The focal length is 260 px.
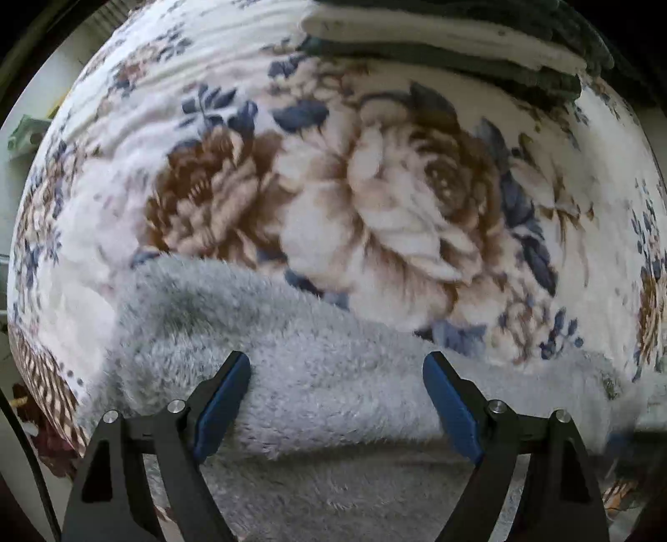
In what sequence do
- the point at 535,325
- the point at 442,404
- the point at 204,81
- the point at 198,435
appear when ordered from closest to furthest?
the point at 198,435
the point at 442,404
the point at 535,325
the point at 204,81

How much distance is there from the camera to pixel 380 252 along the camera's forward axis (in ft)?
0.542

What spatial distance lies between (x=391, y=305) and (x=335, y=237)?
0.058 metres

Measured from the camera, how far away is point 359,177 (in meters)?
0.170

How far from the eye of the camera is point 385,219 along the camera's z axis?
0.545 ft

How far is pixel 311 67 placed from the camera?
0.605 feet

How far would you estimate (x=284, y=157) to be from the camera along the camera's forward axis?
0.572ft

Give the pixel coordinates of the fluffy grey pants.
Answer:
[325, 375]

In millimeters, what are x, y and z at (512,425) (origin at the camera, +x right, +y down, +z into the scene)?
(57, 46, 58)

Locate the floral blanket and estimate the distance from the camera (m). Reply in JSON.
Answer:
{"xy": [375, 200], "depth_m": 0.168}

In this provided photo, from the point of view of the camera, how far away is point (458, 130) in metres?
0.171

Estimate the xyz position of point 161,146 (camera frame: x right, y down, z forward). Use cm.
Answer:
(-17.1, -13.3, 18.1)

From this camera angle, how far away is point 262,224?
17.0 centimetres

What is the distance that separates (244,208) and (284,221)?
33 mm

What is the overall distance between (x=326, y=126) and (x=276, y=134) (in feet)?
0.134

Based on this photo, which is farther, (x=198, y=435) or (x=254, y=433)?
(x=254, y=433)

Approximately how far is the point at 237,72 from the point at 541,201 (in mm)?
322

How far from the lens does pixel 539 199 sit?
163 millimetres

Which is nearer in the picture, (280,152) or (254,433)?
(254,433)
